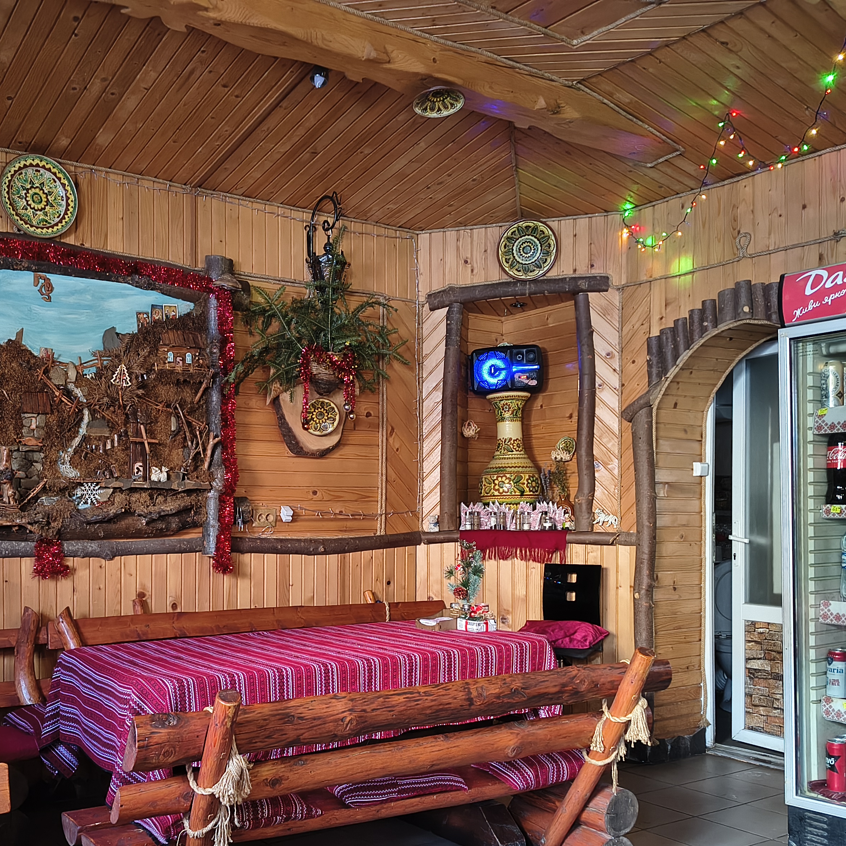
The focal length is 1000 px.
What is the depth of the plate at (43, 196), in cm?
386.3
